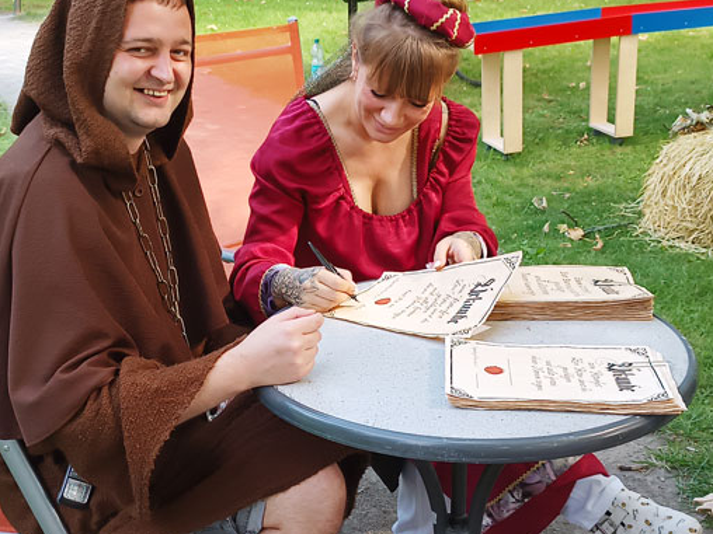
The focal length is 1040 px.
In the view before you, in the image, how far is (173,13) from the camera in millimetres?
2055

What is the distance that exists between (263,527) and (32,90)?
971mm

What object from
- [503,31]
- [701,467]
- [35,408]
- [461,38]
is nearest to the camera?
[35,408]

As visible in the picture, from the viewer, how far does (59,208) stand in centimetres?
191

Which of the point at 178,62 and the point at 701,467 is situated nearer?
the point at 178,62

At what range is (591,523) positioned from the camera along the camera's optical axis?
100 inches

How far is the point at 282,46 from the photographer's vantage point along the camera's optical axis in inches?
147

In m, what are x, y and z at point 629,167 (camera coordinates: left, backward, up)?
(-1.70, -6.49, 0.62)

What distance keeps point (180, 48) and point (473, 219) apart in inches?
37.6

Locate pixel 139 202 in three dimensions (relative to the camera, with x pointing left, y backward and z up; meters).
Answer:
(0.47, -2.24, 0.14)

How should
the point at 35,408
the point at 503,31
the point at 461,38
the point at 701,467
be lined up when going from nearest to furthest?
the point at 35,408 → the point at 461,38 → the point at 701,467 → the point at 503,31

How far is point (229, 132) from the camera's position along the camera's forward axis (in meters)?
3.63

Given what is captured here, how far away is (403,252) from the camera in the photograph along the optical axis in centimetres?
270

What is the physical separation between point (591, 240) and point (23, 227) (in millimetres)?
3924

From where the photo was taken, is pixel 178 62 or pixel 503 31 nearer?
pixel 178 62

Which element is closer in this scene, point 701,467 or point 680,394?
point 680,394

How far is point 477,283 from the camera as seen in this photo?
2.25 metres

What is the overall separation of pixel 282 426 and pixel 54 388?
0.49 metres

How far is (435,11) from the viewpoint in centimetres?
229

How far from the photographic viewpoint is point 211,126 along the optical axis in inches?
142

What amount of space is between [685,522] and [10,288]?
64.5 inches

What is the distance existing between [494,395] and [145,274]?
31.7 inches

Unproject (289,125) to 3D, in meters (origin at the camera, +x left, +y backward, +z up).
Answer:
(0.17, -2.64, 0.36)
